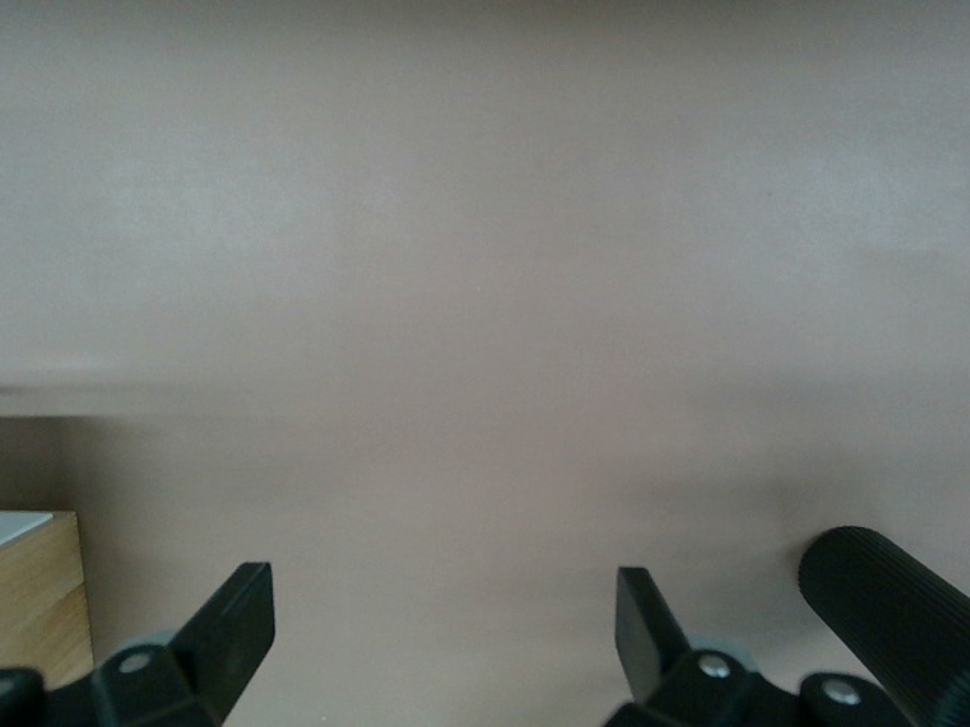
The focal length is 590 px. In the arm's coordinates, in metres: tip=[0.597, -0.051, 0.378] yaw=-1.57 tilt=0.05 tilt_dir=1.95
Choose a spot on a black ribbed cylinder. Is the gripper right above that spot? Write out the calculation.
Black ribbed cylinder: at (894, 612)
Spot straight below the gripper: (490, 376)
Error right in the image ≈ 0.302 m
Error up in the image ≈ -0.161 m
Image right, in the arm's axes = (cos(yaw), sin(yaw)) = (cos(-1.57), sin(-1.57)) = (0.001, -1.000)
Image up, in the arm's axes = (-sin(yaw), cos(yaw)) = (1.000, 0.001)
Move = error right × image right + error up × image up = 0.302 × (0.001, -1.000) + (-0.161) × (1.000, 0.001) = (-0.161, -0.302) m
Goal = tip + move = (0.597, -0.051) + (-0.161, -0.302) = (0.436, -0.353) m
Distance to move = √((-0.161)² + (-0.302)²) = 0.342 m
Lined up (within 0.02 m)? 0.342 ≥ 0.02, so no
